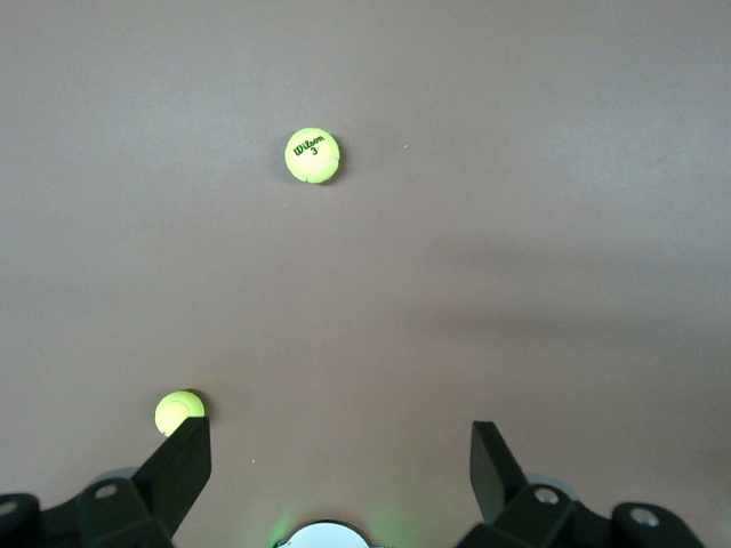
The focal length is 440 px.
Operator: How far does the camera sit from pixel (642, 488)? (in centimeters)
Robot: 69.5 centimeters.
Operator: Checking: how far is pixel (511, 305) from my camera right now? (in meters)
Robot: 0.637 meters.
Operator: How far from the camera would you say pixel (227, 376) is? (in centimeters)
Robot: 66.8 centimeters.
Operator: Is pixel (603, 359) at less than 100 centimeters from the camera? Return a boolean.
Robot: True
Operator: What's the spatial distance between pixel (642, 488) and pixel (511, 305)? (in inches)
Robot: 14.8 inches.
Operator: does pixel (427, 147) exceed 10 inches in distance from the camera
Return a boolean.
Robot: True
